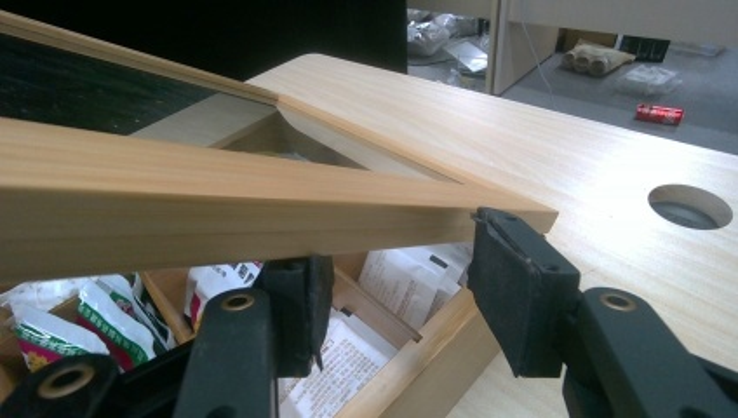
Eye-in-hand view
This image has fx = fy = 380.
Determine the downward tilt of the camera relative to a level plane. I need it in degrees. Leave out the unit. 42
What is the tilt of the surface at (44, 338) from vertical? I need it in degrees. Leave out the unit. 43
